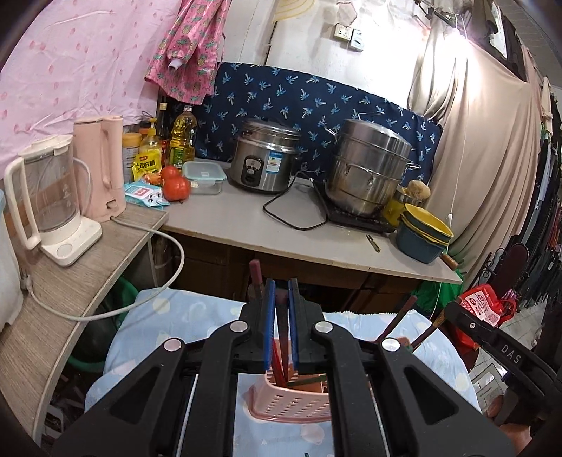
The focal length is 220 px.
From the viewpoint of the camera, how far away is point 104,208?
0.378 m

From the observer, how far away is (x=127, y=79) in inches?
20.69

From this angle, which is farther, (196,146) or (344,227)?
(196,146)

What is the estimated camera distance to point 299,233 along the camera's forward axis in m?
0.625

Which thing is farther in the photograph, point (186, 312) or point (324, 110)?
point (324, 110)

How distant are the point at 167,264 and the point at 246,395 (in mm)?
606

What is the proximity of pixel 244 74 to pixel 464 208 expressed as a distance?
4.332ft

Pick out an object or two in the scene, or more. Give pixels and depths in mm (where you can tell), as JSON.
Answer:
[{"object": "pink perforated plastic utensil basket", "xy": [292, 401], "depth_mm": 170}, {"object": "dark red chopstick", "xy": [281, 334]}]

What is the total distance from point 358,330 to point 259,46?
1.224m

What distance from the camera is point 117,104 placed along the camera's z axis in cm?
54.7

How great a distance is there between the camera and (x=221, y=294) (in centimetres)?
78.4

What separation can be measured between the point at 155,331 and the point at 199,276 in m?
0.464

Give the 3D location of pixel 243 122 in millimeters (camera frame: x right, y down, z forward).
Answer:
(-140, -386, 718)

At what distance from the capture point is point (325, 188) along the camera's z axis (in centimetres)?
80.3

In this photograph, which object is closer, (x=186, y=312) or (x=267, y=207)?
(x=186, y=312)

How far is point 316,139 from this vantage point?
0.968m

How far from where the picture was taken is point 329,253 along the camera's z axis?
0.575 metres

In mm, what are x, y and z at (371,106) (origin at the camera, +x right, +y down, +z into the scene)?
(428, -579, 852)
